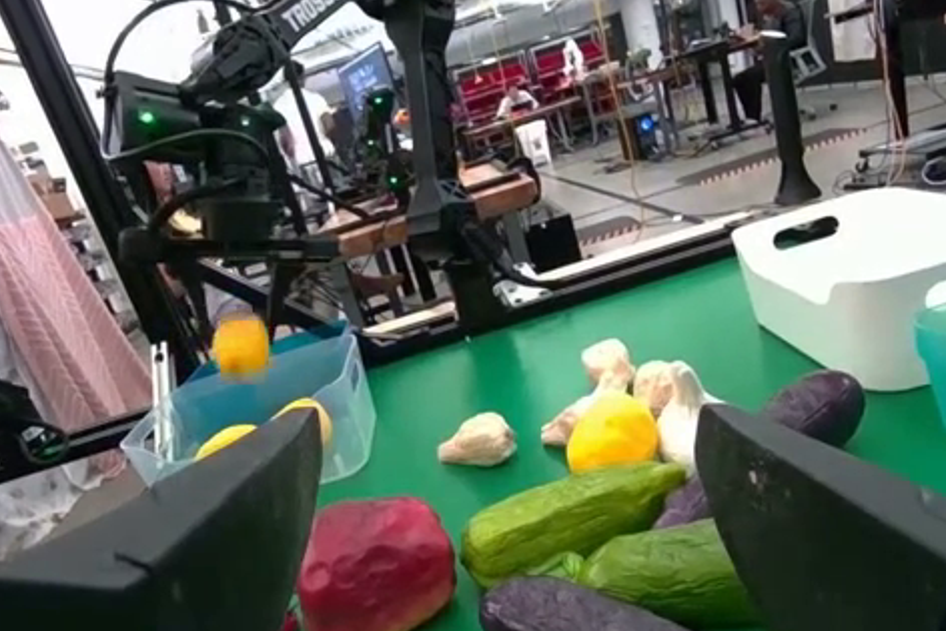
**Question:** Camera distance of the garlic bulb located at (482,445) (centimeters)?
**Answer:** ~49.9cm

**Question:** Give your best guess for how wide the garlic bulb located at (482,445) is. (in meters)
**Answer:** ~0.050m

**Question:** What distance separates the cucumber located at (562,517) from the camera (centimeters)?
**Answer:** ~34.0cm

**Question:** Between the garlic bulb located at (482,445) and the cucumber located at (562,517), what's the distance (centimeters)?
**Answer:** ~16.2cm

